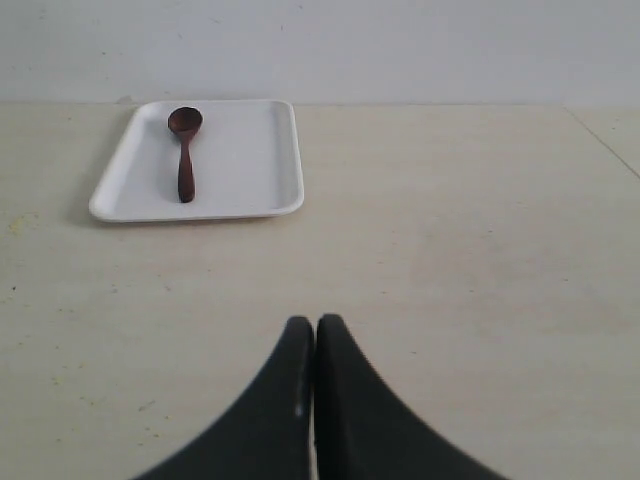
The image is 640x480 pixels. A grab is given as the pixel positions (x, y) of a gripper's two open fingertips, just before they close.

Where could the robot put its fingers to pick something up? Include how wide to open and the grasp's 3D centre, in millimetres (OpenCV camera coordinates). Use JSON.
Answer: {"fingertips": [[172, 155], [199, 153]], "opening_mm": 29, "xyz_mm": [-144, -71, 542]}

